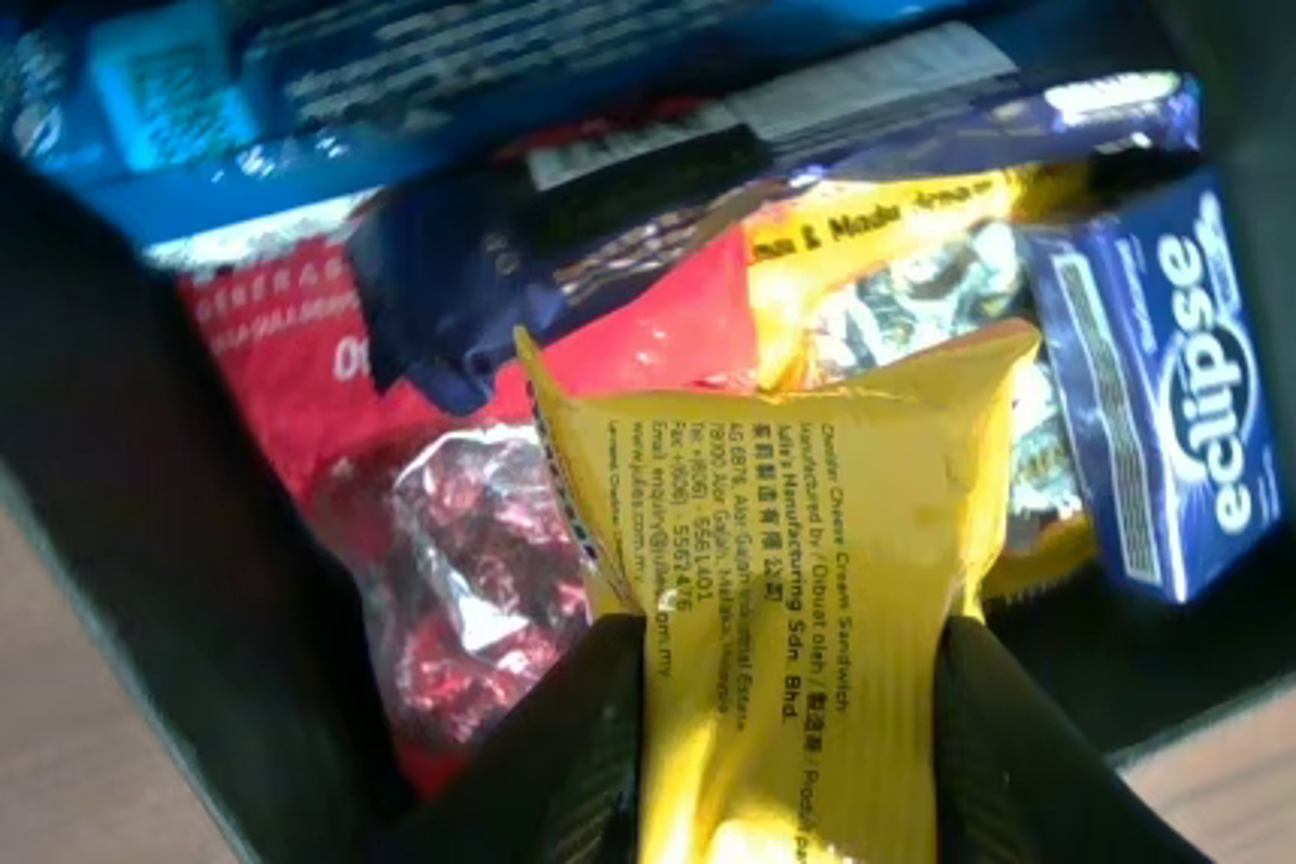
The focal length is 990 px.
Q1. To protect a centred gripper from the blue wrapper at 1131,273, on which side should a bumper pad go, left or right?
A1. Right

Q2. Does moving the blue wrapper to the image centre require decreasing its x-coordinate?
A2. Yes

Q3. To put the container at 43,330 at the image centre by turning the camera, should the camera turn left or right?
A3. Left

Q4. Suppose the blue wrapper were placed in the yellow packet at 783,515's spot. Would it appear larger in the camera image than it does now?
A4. Yes

